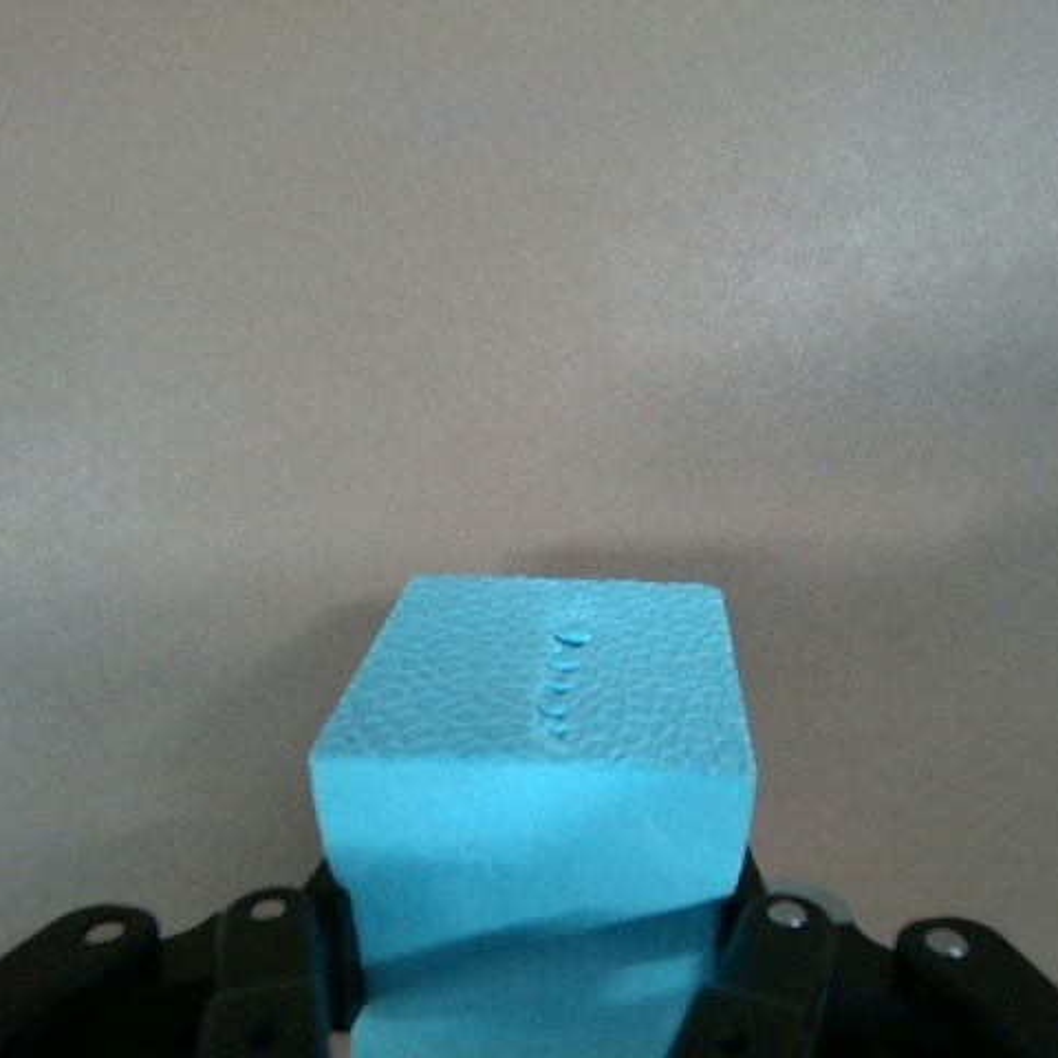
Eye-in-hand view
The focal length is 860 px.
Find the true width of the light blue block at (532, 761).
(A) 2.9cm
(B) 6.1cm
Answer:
B
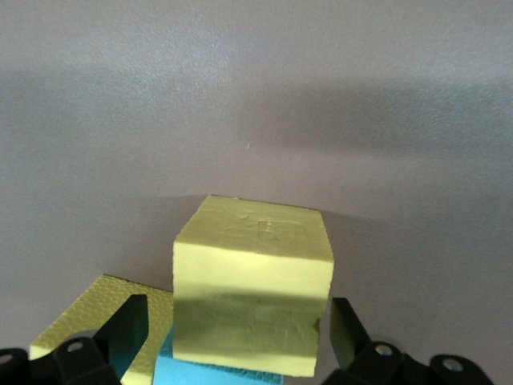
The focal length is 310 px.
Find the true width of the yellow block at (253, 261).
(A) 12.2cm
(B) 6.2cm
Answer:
B
